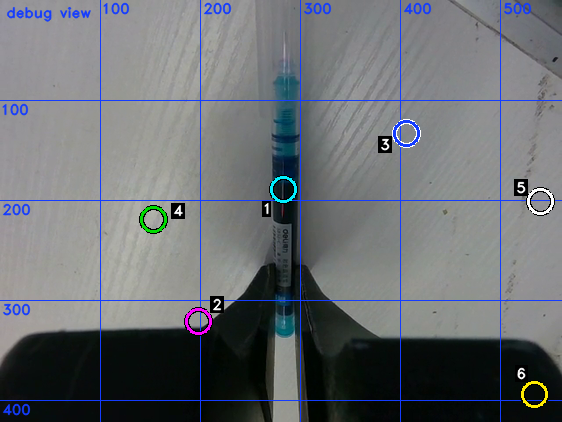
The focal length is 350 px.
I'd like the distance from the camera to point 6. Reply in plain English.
Point 6 sits about 1.2 in away.
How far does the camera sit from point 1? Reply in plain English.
It's 4.9 in away.
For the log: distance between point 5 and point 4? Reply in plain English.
6.2 in or so.
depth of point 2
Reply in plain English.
Its depth is about 6.4 in.
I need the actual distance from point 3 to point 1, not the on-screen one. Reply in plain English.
That's roughly 2.0 in.
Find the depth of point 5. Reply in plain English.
Approximately 5.5 in.
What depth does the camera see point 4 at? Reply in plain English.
Approximately 5.5 in.
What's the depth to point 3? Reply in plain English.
About 5.0 in.
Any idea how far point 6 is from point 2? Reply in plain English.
5.9 in or so.
